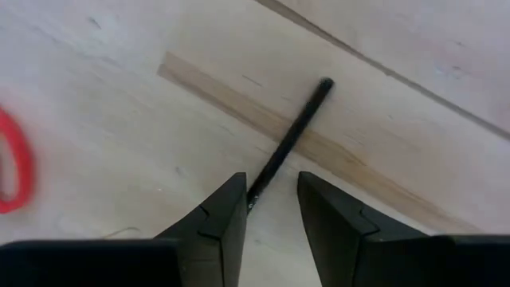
Input: Leave the rightmost of the two items and take the other. Which one gets taken, the thin dark brush handle at [298, 127] or the red scissors at [20, 146]?
Output: The red scissors
Input: If I stand where the camera is, which way do I move my hand to go from the thin dark brush handle at [298, 127] to the red scissors at [20, 146], left or right?
Output: Left
